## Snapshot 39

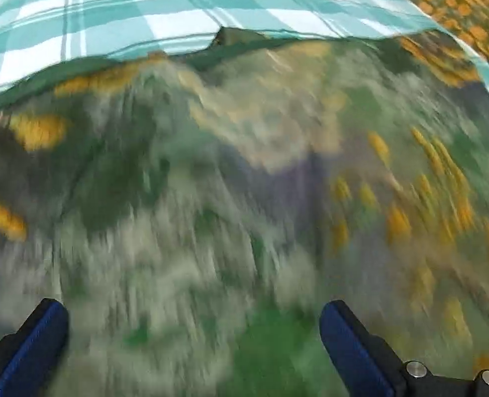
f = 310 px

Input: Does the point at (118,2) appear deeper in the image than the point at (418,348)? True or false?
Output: true
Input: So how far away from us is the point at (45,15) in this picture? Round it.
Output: 31 centimetres
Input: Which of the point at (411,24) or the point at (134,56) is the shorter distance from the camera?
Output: the point at (134,56)
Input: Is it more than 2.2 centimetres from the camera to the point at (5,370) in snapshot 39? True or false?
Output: true
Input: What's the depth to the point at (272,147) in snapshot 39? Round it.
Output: 16 centimetres
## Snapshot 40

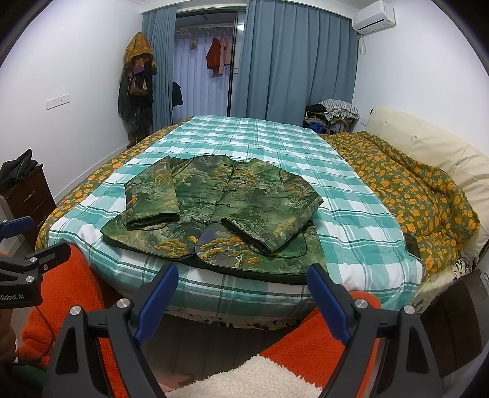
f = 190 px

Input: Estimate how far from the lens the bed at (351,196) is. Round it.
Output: 74 centimetres
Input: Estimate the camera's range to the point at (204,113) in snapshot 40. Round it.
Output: 375 centimetres
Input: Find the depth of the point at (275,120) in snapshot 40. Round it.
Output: 243 centimetres
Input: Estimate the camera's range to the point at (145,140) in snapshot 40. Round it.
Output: 112 centimetres
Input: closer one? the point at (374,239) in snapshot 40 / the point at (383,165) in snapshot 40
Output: the point at (374,239) in snapshot 40
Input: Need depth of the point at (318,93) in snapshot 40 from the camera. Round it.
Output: 222 centimetres
